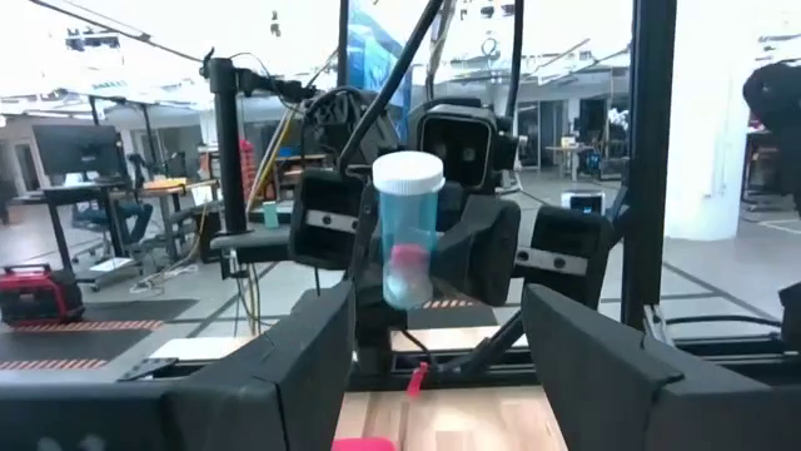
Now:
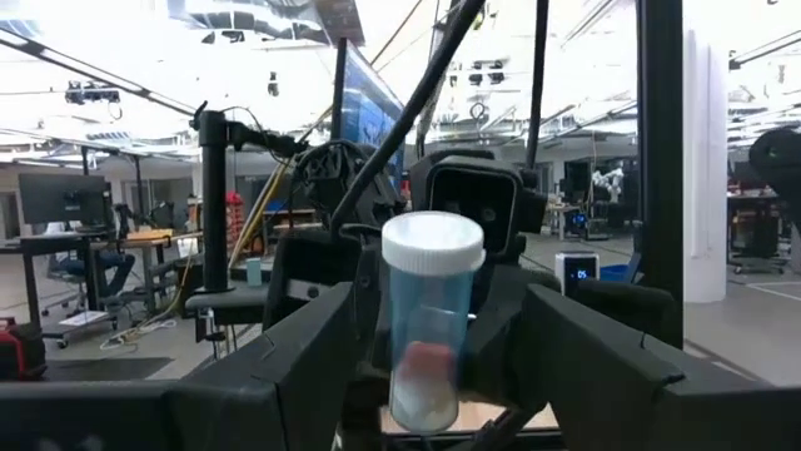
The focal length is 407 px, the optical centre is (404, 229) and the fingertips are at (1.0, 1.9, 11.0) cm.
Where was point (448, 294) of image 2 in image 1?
[421, 210]
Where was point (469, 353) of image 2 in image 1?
[436, 253]
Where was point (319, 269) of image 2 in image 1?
[331, 202]
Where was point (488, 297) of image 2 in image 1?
[461, 218]
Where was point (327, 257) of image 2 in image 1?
[337, 192]
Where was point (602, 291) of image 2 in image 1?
[549, 214]
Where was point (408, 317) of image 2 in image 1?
[393, 227]
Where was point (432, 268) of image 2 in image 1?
[406, 190]
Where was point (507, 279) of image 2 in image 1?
[479, 206]
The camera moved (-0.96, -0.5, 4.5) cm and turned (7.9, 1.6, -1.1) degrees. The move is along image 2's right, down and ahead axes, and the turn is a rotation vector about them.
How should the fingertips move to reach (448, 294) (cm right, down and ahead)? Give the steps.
Match in image 1: (421, 210)
Lens distortion: small
With the camera's turn undone = (421, 210) rotated by (-7.9, -1.6, 1.1) degrees = (409, 266)
Parallax in x = 409 - 448 = -39 px
Pixels from centre = 409 - 404 = 5 px
Depth = (focal length * move right - pixels from centre * move ahead) / parallax = (407 * (-0.96) - 5 * 4.5) / (-39) = (-390.72 - 22.5) / (-39) = -413.22 / (-39) = 10.6 cm
Right of the camera = (x - centre x) * depth / focal length = (448 - 404) * 10.6 / 407 = 1.1 cm
Down from the camera = (y - centre y) * depth / focal length = (294 - 229) * 10.6 / 407 = 1.7 cm
Offset = (right, down, depth) - fingertips = (1.1, 1.7, 10.6) - (1.0, 1.9, 11.0) = (0.1, -0.2, -0.4) cm
Would the fingertips close on that exact spot? yes
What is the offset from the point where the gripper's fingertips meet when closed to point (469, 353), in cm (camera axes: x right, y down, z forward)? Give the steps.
Match in image 1: (436, 253)
Lens distortion: small
With the camera's turn undone = (436, 253) rotated by (-7.9, -1.6, 1.1) degrees = (424, 311)
Parallax in x = 424 - 469 = -45 px
Pixels from centre = 424 - 404 = 20 px
Depth = (focal length * move right - pixels from centre * move ahead) / parallax = (407 * (-0.96) - 20 * 4.5) / (-45) = (-390.72 - 90) / (-45) = -480.72 / (-45) = 10.7 cm
Right of the camera = (x - centre x) * depth / focal length = (469 - 404) * 10.7 / 407 = 1.7 cm
Down from the camera = (y - centre y) * depth / focal length = (353 - 229) * 10.7 / 407 = 3.3 cm
Offset = (right, down, depth) - fingertips = (1.7, 3.3, 10.7) - (1.0, 1.9, 11.0) = (0.7, 1.4, -0.3) cm
Would the fingertips close on that exact spot? maybe
